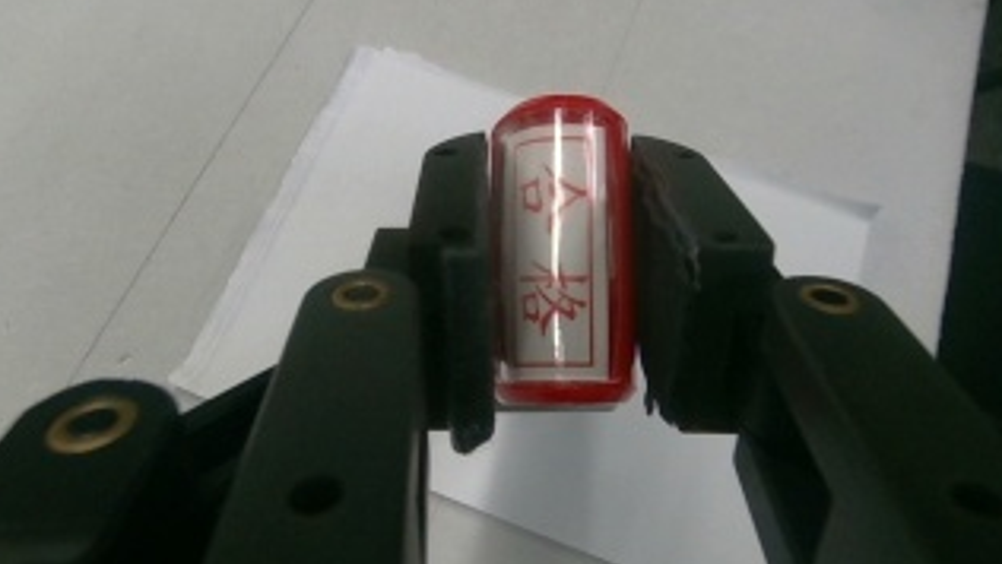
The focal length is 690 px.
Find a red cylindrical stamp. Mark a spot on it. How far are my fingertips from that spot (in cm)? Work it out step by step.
Where the fingertips would meet: pixel (541, 230), depth: about 10.8 cm
Red cylindrical stamp: pixel (559, 137), depth: about 10.4 cm
Ahead = object depth - fingertip depth = 10.4 - 10.8 = -0.4 cm
Right of the fingertips: about 0.3 cm
Down from the fingertips: about -1.4 cm
Distance = sqrt(ahead^2 + right^2 + down^2) = sqrt((-0.4)^2 + 0.3^2 + (-1.4)^2) = 1.5 cm
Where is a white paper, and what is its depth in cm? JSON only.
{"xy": [600, 480], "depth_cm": 16.3}
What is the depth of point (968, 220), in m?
0.309
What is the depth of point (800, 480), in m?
0.076
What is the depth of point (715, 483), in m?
0.165
